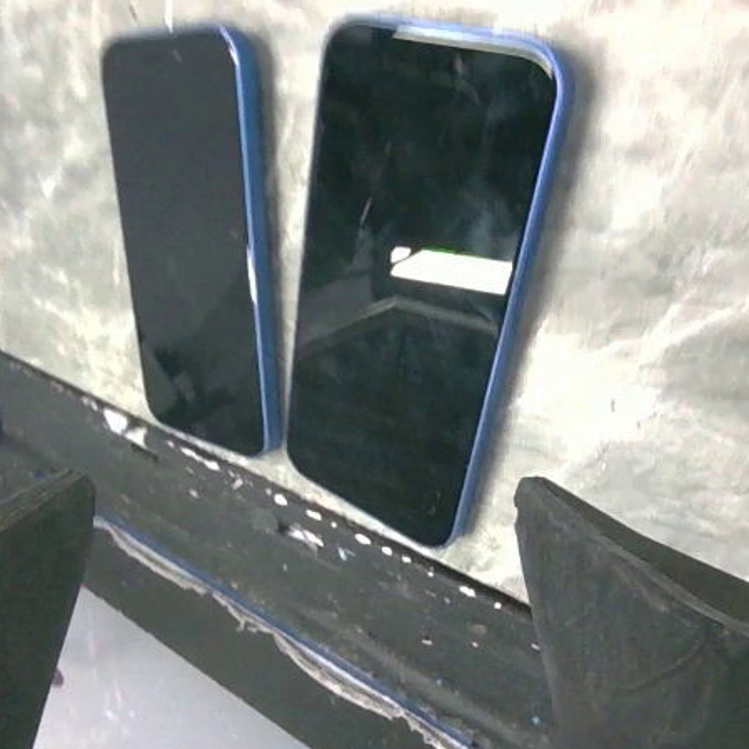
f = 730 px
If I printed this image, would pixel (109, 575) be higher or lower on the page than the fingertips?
lower
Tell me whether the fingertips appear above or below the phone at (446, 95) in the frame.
below
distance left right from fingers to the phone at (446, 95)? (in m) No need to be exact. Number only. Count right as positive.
+0.03
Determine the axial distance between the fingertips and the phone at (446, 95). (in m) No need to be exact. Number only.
0.09
